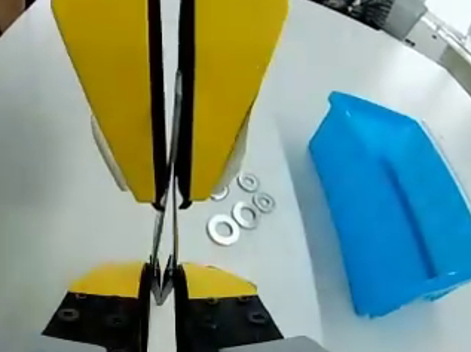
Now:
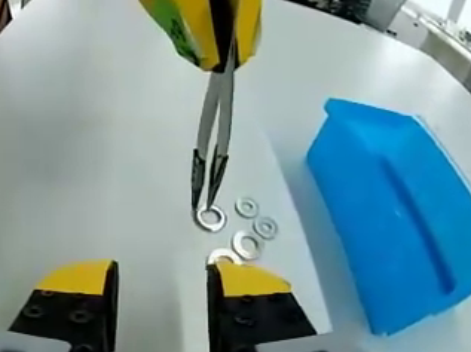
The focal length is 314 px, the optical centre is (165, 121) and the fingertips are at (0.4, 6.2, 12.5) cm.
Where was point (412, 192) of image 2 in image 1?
[407, 189]
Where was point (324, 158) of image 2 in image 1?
[325, 146]
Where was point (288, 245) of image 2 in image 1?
[284, 220]
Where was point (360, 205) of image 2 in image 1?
[353, 190]
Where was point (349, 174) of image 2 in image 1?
[348, 164]
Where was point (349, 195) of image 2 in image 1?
[344, 180]
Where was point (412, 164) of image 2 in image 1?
[409, 162]
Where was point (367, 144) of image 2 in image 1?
[367, 139]
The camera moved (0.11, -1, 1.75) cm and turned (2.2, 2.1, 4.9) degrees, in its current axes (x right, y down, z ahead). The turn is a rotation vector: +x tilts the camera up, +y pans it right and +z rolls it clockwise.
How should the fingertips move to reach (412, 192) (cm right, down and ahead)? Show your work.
Same point in image 1: (407, 189)
Lens distortion: too large to triangulate
Estimated depth ≈ 21.2 cm
Right of the camera ≈ 22.1 cm
Down from the camera ≈ 6.4 cm
Offset = (right, down, depth) − fingertips = (22.1, 6.4, 21.2) − (0.4, 6.2, 12.5) = (21.7, 0.2, 8.7) cm
Between the fingers? no
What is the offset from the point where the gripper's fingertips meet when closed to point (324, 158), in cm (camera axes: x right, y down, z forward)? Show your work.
Same point in image 1: (325, 146)
Lens distortion: too large to triangulate
Estimated depth ≈ 20.8 cm
Right of the camera ≈ 11.6 cm
Down from the camera ≈ 2.7 cm
Offset = (right, down, depth) − fingertips = (11.6, 2.7, 20.8) − (0.4, 6.2, 12.5) = (11.2, -3.5, 8.3) cm
Between the fingers? no
